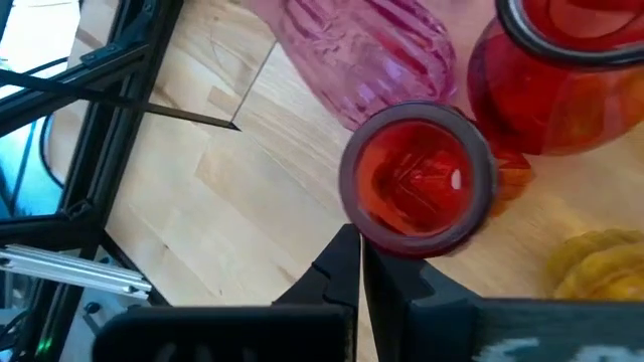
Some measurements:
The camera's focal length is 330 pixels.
The distance between the camera and the surface at (x=192, y=276) comes out to 0.333 meters.
The estimated depth of the surface at (x=25, y=234) from the camera is 0.340 meters.
The distance between the lens and the surface at (x=322, y=137) is 0.211 meters.
The distance of the surface at (x=307, y=139) from the surface at (x=192, y=276) is about 0.212 meters.
Looking through the camera, the surface at (x=42, y=133) is about 0.468 meters away.
The distance between the camera and the surface at (x=264, y=46) comes out to 0.288 meters.
